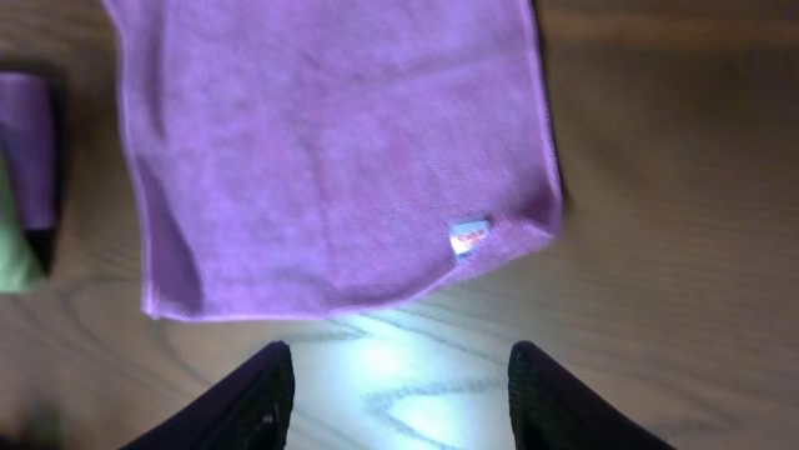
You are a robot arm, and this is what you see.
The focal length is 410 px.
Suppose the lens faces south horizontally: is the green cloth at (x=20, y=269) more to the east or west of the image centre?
East.
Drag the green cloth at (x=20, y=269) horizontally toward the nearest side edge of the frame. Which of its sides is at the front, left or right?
Left.
